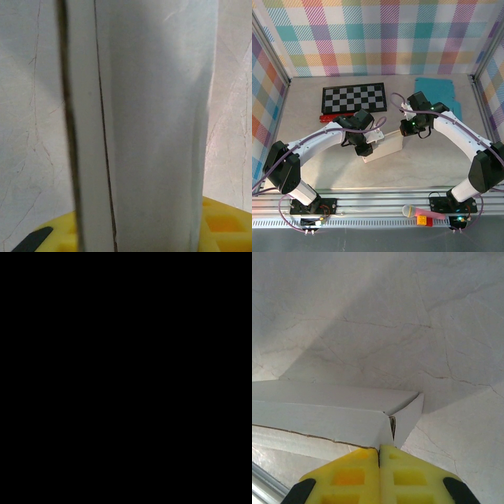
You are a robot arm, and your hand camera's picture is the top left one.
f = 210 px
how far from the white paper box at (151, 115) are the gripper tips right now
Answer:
The straight-line distance between the gripper tips and the white paper box at (151, 115) is 5.2 cm.
